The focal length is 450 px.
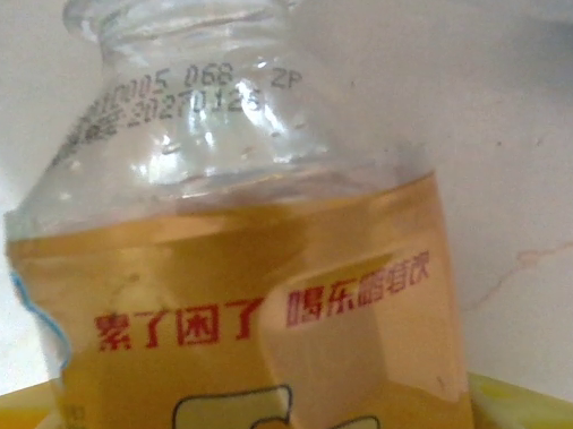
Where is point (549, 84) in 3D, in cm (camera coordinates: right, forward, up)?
(5.1, 8.7, 2.5)

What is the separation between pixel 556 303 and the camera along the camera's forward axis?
0.095 metres

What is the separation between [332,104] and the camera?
0.092 metres

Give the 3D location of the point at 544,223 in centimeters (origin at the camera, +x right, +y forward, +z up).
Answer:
(5.3, 9.2, -0.2)

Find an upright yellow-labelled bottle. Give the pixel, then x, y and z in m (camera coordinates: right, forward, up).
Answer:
(262,299), at (-0.003, 0.054, -0.010)

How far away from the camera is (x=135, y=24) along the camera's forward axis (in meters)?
0.090

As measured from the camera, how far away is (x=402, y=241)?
6.4 cm

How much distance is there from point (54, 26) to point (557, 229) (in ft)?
0.386

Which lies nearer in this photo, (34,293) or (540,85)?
(34,293)

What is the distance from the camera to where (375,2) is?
0.089 meters

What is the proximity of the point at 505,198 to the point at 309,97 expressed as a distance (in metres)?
0.046

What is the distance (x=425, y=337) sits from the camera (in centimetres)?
6.4

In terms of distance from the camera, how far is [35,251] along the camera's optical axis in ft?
0.199

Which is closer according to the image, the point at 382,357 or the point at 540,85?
the point at 382,357

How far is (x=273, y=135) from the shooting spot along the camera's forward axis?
0.088m

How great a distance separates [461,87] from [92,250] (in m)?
0.075

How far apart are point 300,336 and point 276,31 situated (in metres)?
0.062
